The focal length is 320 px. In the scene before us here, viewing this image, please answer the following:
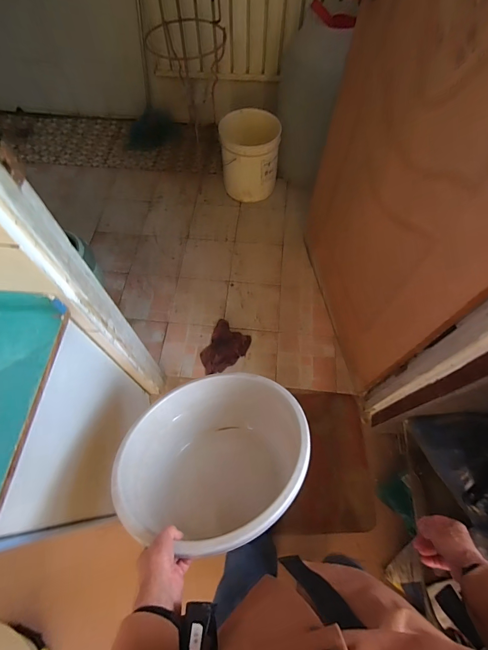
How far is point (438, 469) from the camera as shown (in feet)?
2.834

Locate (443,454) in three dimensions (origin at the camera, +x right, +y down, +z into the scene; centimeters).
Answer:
(53.1, 34.3, 85.7)

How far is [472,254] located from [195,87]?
1.427 metres

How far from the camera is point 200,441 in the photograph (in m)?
0.746

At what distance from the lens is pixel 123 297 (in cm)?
150.1

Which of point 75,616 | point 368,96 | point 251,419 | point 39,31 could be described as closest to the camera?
point 251,419

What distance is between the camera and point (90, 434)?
2.765ft

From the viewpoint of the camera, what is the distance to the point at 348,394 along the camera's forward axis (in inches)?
49.86

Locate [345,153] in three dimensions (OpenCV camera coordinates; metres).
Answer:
(0.329, -0.552, 1.040)

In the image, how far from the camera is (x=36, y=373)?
58.8cm

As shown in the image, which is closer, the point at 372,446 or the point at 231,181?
the point at 372,446

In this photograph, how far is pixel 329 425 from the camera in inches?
48.83

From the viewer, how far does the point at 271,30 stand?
1.598 metres

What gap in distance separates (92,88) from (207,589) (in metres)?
2.582

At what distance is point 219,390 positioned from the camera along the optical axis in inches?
30.08

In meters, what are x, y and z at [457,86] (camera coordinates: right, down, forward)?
(0.396, -0.444, 0.600)

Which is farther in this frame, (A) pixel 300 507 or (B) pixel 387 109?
(A) pixel 300 507

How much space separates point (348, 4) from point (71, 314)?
5.876ft

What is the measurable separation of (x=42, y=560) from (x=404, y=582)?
1.130 metres

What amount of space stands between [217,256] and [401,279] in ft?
3.126

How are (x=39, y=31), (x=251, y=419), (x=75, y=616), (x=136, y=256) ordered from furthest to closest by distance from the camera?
(x=39, y=31) > (x=136, y=256) > (x=75, y=616) > (x=251, y=419)

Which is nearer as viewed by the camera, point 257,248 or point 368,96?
point 368,96

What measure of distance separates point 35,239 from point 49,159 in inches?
73.37
